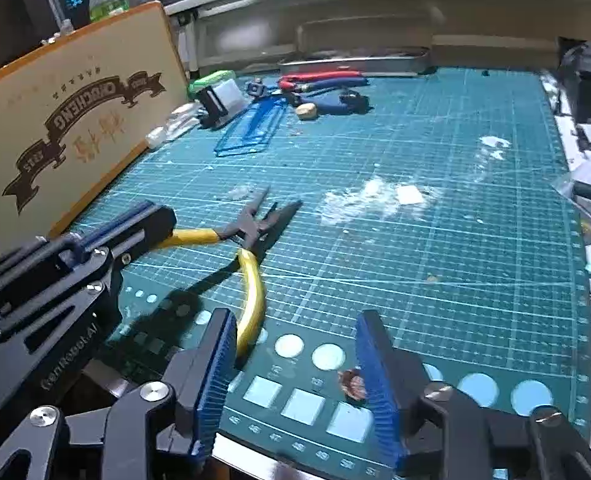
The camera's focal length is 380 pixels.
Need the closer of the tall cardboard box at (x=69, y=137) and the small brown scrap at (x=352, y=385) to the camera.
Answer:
The small brown scrap is closest.
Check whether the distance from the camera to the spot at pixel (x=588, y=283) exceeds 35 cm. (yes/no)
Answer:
no
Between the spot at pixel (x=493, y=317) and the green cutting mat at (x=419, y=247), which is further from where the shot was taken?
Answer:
Looks like the green cutting mat at (x=419, y=247).
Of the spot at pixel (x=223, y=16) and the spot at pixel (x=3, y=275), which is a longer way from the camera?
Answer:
That's the spot at pixel (x=223, y=16).
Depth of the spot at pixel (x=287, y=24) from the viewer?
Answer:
It's roughly 53.0 cm from the lens.
